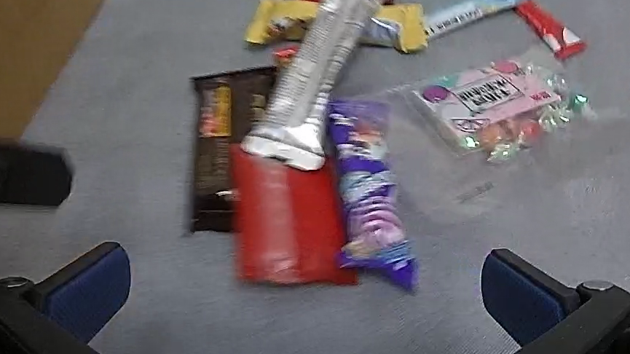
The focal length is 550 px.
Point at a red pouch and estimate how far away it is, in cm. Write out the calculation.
Location: (288, 220)
Edges: (234, 218), (340, 211)
Size in pixels = √((340 − 234)² + (218 − 211)²) = 106 px
Physical size ≈ 5.2 cm
Distance from the camera = focal length × physical size / size in pixels = 550 × 5.2 / 106 = 27.0 cm
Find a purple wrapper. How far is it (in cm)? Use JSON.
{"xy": [377, 243], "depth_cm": 23.8}
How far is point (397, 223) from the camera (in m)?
0.247
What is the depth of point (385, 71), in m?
0.355
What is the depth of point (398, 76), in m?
0.351
